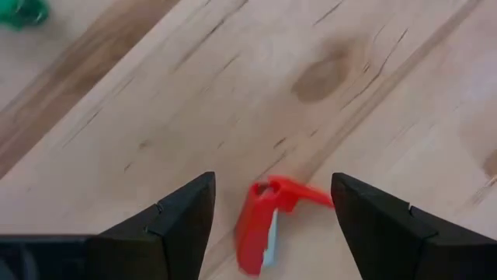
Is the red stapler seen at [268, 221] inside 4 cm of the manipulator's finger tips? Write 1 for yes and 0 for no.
1
